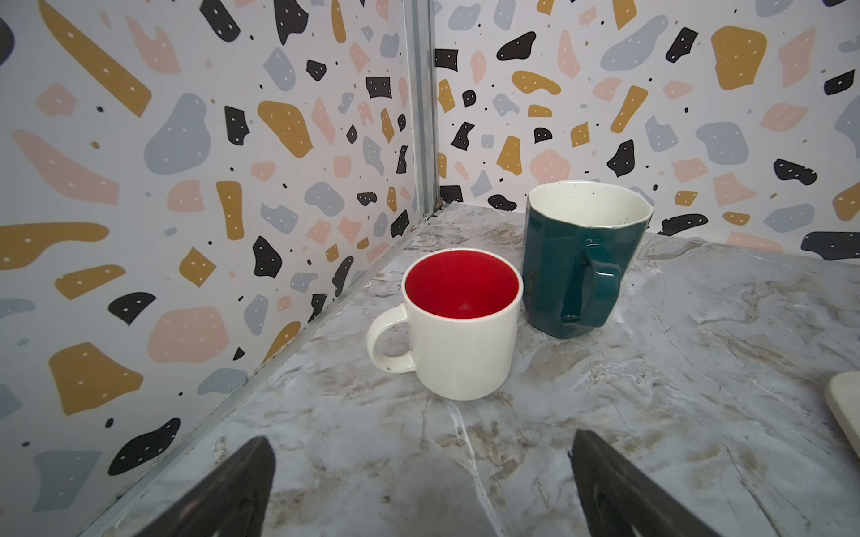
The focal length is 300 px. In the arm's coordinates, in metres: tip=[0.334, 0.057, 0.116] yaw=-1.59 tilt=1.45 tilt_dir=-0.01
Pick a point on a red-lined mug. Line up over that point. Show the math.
Red-lined mug: at (461, 286)
Where the gripper would land: below the picture
Gap right in the picture: about 0.028 m
Gap up in the picture: about 0.156 m
Picture right, in the arm's axes = (cos(yaw), sin(yaw)) = (cos(-1.59), sin(-1.59)) = (-0.019, -1.000)
Picture up, in the arm's axes = (-sin(yaw), cos(yaw)) = (1.000, -0.019)
Move = gap right * picture right + gap up * picture up = 0.028 * (-0.019, -1.000) + 0.156 * (1.000, -0.019) = (0.155, -0.031) m
Goal = tip + move = (0.334, 0.057) + (0.155, -0.031) = (0.489, 0.026) m
Distance to move = sqrt(0.155^2 + (-0.031)^2) = 0.158 m
Lined up before moving (within 0.02 m)? 0.158 >= 0.02, so no
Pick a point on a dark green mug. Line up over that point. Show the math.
Dark green mug: at (578, 274)
Where the gripper would land: below the picture
Gap right in the picture: about 0.109 m
Gap up in the picture: about 0.129 m
Picture right, in the arm's axes = (cos(yaw), sin(yaw)) = (cos(-1.59), sin(-1.59)) = (-0.019, -1.000)
Picture up, in the arm's axes = (-sin(yaw), cos(yaw)) = (1.000, -0.019)
Move = gap right * picture right + gap up * picture up = 0.109 * (-0.019, -1.000) + 0.129 * (1.000, -0.019) = (0.127, -0.111) m
Goal = tip + move = (0.334, 0.057) + (0.127, -0.111) = (0.461, -0.054) m
Distance to move = sqrt(0.127^2 + (-0.111)^2) = 0.169 m
Lined up before moving (within 0.02 m)? 0.169 >= 0.02, so no
